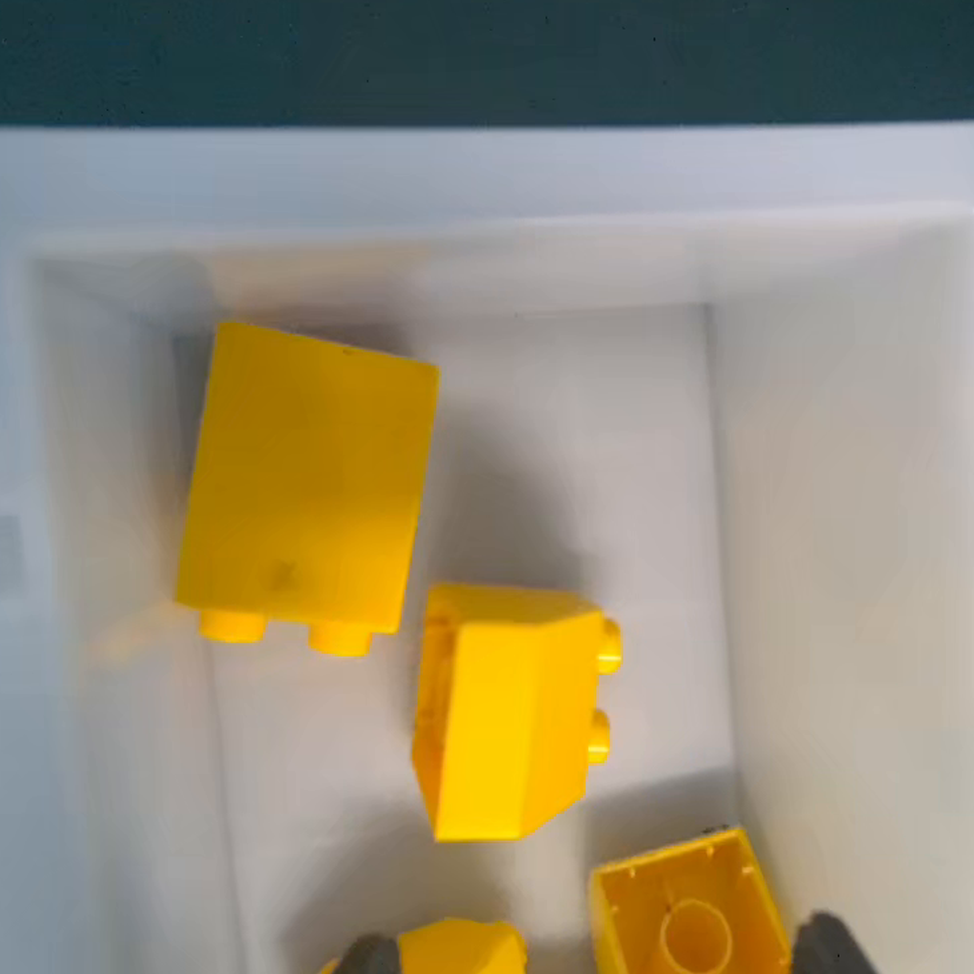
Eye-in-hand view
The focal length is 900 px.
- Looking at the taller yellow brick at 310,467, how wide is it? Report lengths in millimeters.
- about 32 mm
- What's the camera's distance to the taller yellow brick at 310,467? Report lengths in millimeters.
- about 130 mm
